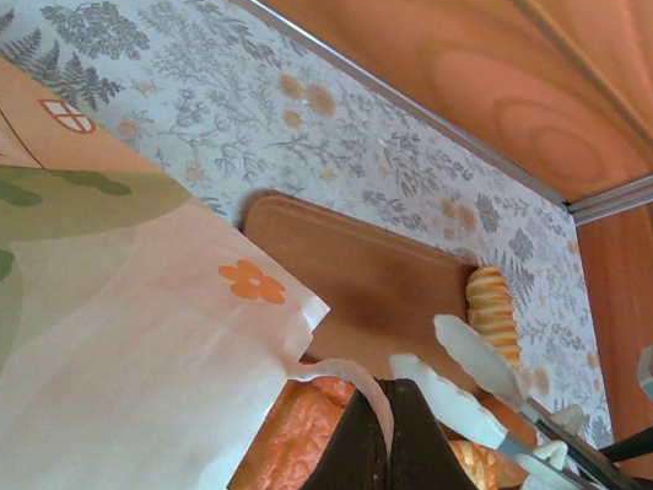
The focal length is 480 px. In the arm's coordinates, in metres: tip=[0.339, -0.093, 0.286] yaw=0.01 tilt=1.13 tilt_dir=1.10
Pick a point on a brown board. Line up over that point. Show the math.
Brown board: pixel (384, 283)
Where the gripper would land: (145, 435)
Offset right in the picture ~ 0.263 m
Offset up in the picture ~ 0.169 m
Picture right, in the arm's axes = (cos(yaw), sin(yaw)) = (cos(0.01), sin(0.01)) = (1.000, 0.010)
Picture up, in the arm's axes = (-sin(yaw), cos(yaw)) = (-0.010, 1.000)
Move = offset right * picture right + offset up * picture up = 0.263 * (1.000, 0.010) + 0.169 * (-0.010, 1.000) = (0.261, 0.172) m
Target = tip + move = (0.339, -0.093) + (0.261, 0.172) = (0.600, 0.079) m
Distance to move = sqrt(0.261**2 + 0.172**2) = 0.313 m
Lined up already (within 0.02 m)? 0.313 >= 0.02, so no
